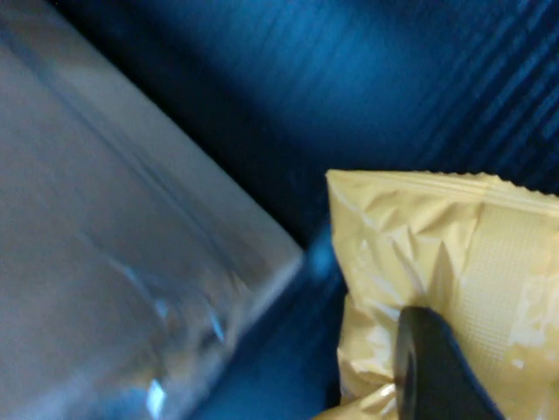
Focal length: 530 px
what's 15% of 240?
It's 36
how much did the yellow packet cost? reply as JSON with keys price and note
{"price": null, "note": "can't tell the price from the photo"}
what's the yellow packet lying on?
It's on a dark blue surface with ridges.
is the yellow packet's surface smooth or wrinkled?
It's wrinkled, with creases visible across it.
Need depth of the yellow snack packet at (445, 290) from the camera.
11.2 cm.
